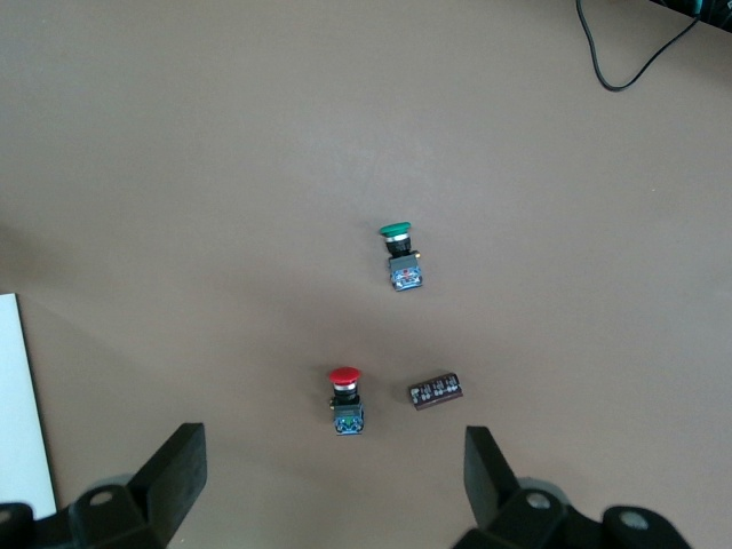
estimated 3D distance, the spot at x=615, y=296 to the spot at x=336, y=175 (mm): 380
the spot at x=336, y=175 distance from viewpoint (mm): 543
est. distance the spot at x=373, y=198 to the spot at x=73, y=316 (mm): 416
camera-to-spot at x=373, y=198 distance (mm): 545
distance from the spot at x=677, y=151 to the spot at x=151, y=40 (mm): 652
